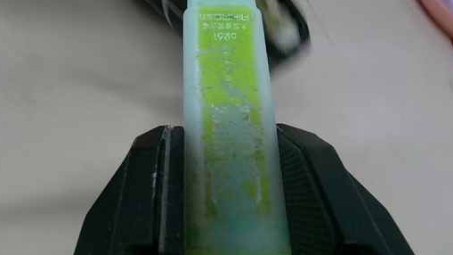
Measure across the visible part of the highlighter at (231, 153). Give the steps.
True size: about 2.3 cm
Edges: (184, 154), (278, 153)
Size in the image = sqrt((278 - 184)^2 + (154 - 153)^2) = 94 px
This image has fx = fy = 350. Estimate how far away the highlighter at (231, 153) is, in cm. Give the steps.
Distance = focal length * true size / size in the image = 350 * 2.3 / 94 = 8.6 cm
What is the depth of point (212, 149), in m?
0.085
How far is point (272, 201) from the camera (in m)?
0.080
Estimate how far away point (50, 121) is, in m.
0.198
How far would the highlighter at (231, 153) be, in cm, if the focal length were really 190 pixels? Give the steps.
Distance = focal length * true size / size in the image = 190 * 2.3 / 94 = 4.6 cm
